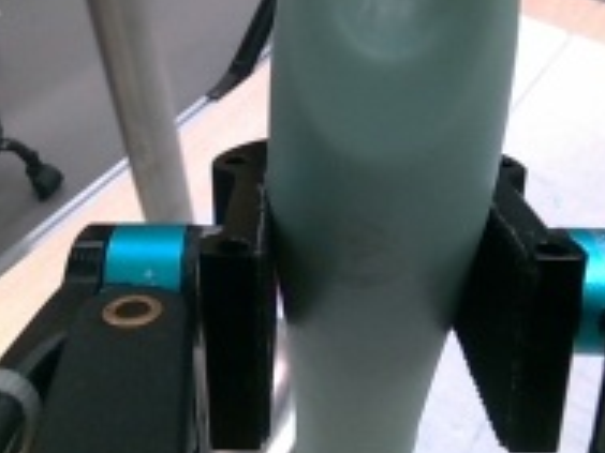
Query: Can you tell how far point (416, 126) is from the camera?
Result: approx. 74 millimeters
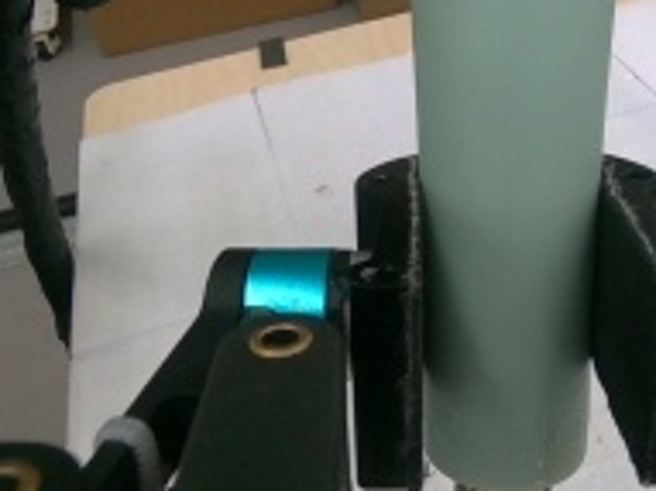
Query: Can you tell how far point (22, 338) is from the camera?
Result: approx. 1367 millimeters
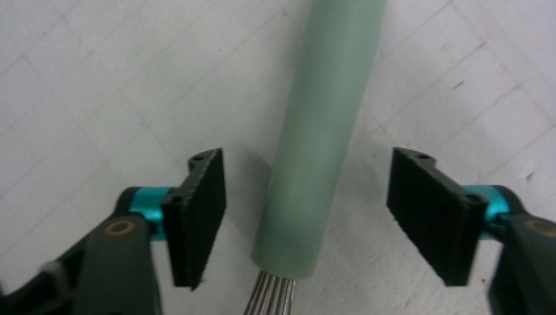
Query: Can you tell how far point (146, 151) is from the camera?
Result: approx. 117 millimeters
